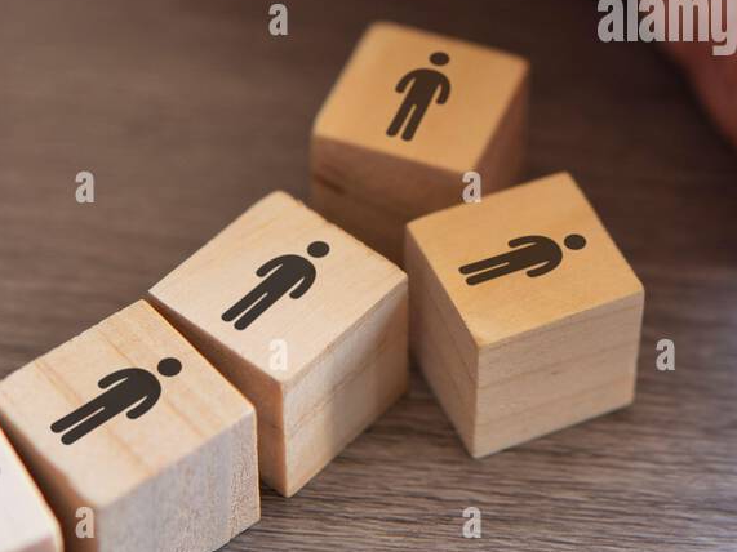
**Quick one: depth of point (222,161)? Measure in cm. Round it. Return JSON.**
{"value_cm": 29}

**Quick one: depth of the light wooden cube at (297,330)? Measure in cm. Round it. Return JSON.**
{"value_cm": 25}

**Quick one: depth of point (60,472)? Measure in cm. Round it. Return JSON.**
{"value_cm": 24}

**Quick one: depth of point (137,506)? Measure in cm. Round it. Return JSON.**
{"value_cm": 24}

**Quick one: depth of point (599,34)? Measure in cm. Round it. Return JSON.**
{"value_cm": 31}

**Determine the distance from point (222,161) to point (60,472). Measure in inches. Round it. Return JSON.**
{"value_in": 2}

